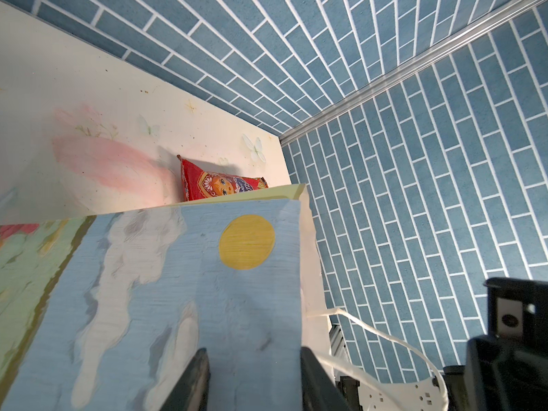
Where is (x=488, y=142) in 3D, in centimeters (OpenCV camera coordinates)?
(57.1, -15.6, 68.8)

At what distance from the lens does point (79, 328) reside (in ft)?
0.333

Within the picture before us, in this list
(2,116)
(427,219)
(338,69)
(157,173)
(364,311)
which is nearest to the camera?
(2,116)

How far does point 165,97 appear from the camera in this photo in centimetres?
44.1

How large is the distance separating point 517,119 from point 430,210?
27.7 centimetres

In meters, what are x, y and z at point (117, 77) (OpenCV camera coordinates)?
(-0.253, -0.193, 0.362)

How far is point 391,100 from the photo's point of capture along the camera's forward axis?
2.581 feet

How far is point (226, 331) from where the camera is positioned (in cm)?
8.3

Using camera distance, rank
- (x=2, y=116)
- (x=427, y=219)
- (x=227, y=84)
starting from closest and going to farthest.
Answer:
(x=2, y=116)
(x=227, y=84)
(x=427, y=219)

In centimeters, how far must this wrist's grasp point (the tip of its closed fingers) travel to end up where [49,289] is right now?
13.4

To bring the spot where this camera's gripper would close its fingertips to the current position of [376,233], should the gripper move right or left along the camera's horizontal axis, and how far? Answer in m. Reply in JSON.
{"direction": "right", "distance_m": 0.355}

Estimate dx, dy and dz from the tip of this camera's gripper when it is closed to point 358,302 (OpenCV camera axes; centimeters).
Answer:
(31.5, 27.8, 76.5)

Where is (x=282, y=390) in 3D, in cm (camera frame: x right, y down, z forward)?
(0.2, 5.5, 7.0)

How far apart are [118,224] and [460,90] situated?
89.1cm

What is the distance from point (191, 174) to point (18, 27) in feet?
0.848

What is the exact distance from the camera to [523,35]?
0.657m

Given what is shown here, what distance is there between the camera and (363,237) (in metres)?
0.840

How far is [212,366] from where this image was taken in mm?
77

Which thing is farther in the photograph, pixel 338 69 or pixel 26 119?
pixel 338 69

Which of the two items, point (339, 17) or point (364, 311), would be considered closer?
point (339, 17)

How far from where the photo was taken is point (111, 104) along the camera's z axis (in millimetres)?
341

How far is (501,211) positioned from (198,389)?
0.879 meters

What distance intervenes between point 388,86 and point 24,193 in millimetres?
895

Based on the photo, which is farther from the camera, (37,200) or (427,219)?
(427,219)

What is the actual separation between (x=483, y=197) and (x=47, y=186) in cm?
94.7

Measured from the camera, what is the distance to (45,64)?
0.913ft

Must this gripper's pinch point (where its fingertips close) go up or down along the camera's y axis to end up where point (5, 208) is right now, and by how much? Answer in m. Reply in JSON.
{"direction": "up", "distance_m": 0.055}
